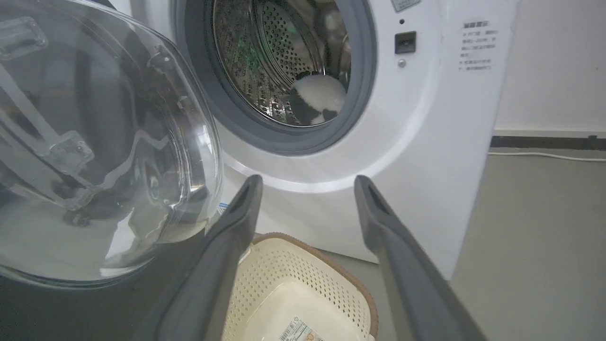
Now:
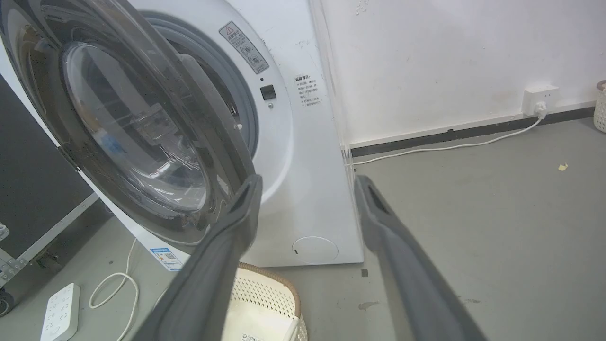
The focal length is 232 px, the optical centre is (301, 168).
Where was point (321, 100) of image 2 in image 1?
[493, 64]
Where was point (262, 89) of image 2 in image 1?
[398, 36]
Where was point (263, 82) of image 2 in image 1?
[402, 26]
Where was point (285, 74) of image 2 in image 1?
[449, 14]
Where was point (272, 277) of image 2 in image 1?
[340, 271]
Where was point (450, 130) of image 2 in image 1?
[591, 136]
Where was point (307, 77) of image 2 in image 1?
[484, 25]
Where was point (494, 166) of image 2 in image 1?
out of view
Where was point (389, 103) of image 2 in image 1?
[519, 85]
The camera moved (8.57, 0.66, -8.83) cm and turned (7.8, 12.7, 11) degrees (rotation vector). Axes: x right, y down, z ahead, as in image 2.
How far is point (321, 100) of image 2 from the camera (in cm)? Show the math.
In image 1: (493, 64)
Lens distortion: too large to triangulate
Depth ≈ 35.7 cm
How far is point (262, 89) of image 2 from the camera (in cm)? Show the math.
In image 1: (398, 36)
Lens distortion: small
Without the rotation = (398, 36) rotated by (-7.8, -12.7, -11) degrees = (317, 71)
Shift in x = 317 - 262 = 55 px
Pixels from centre = 317 - 301 = 16 px
Depth = (focal length × move right - pixels from centre × move ahead) / shift = (232 × 8.57 - 16 × (-8.83)) / 55 = (1988.24 - (-141.28)) / 55 = 2129.52 / 55 = 38.7 cm
